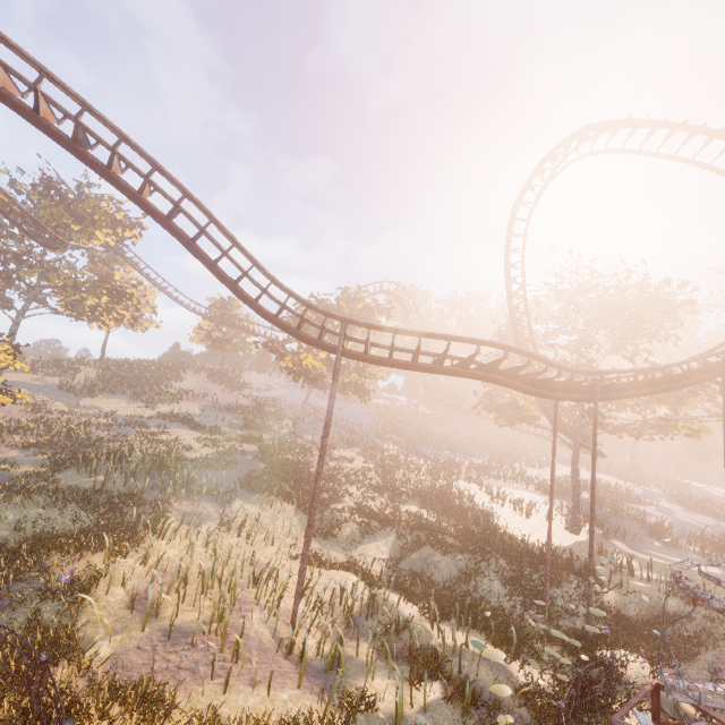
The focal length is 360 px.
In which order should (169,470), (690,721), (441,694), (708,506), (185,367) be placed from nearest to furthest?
(441,694)
(690,721)
(169,470)
(708,506)
(185,367)

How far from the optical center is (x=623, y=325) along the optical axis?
24359 millimetres

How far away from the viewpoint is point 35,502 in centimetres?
1491

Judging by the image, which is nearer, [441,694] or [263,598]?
[441,694]

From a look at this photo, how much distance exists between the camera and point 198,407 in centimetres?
3847

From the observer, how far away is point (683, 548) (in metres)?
27.6

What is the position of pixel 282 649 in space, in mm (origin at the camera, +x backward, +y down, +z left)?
(-9773, 7742, 2153)

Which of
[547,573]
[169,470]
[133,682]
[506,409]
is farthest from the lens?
[506,409]

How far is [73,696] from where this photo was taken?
6.91 meters

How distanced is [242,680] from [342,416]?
138 feet

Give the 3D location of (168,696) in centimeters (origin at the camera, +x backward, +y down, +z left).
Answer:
(-772, 710, 414)

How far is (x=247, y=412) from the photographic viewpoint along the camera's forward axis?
131 ft

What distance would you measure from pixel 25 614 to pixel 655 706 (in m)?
16.9

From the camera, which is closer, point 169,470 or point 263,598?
point 263,598

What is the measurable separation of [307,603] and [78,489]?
505 inches

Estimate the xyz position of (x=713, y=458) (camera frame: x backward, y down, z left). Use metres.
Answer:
(-53.00, 14.00, -51.26)

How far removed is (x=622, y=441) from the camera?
240 ft

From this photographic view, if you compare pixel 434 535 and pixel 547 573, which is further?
pixel 434 535

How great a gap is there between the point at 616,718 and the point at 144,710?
9.99 m

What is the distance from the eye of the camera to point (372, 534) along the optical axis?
19.6 metres

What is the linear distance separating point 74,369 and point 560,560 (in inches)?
2002

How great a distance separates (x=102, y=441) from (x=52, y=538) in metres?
13.8

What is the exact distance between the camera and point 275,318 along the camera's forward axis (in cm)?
1288
